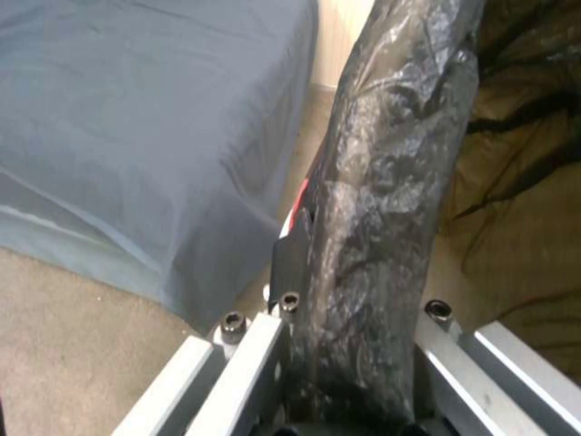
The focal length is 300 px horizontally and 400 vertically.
> How much depth separates the spot at <417, 175> from the spot at <92, 370> in cm? Reply in plain English.
Looks like 44.0 centimetres.
> I need to know: is the spot at <230, 121> nearer the camera than the spot at <384, 321> is? Reply YES or NO.
NO
> Which is closer to the camera if you compare the spot at <72, 127> and the spot at <36, 239>? Reply in plain English.
It's the spot at <72, 127>.
> Report the depth value at the spot at <259, 260>. Report lengths in cm. Reply in plain English.
44.6 centimetres.
